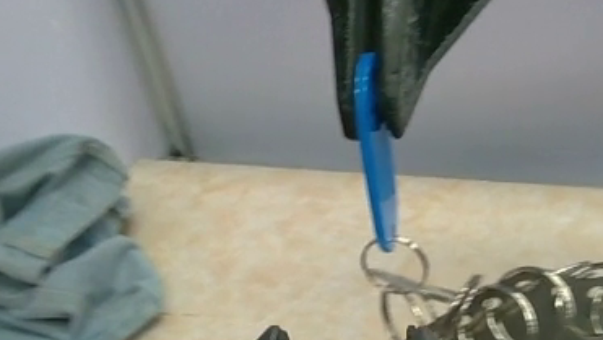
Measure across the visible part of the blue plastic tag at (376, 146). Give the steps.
Actual span ≈ 4.7 cm
Opposite edges: (362, 54), (392, 249)
Span in pixels = √((392 - 362)² + (249 - 54)²) = 197 px
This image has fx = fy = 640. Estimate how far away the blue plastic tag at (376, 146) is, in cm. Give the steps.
Depth = focal length × actual span / span in pixels = 640 × 4.7 / 197 = 15.3 cm
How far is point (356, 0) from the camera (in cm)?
13.9
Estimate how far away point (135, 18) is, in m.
0.828
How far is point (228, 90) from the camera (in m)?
0.863
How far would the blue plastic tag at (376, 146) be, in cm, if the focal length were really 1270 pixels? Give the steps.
Depth = focal length × actual span / span in pixels = 1270 × 4.7 / 197 = 30.3 cm
